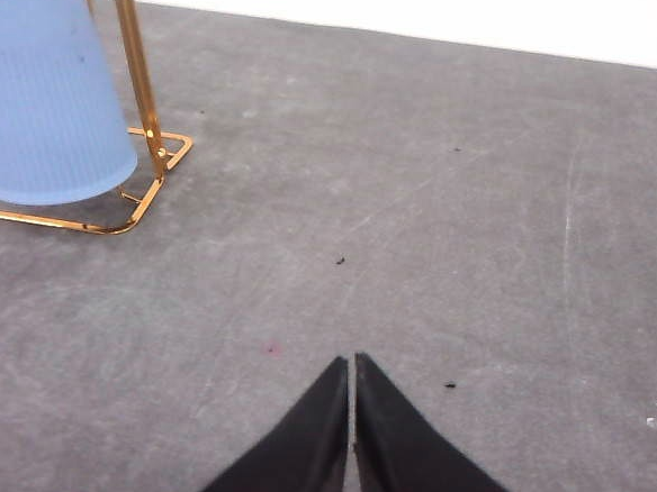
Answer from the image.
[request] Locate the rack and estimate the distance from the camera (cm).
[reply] <140, 74>, 31.5 cm
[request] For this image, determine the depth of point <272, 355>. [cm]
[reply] 25.5 cm.
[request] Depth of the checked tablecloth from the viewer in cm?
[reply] Not visible.
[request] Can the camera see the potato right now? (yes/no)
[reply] No.
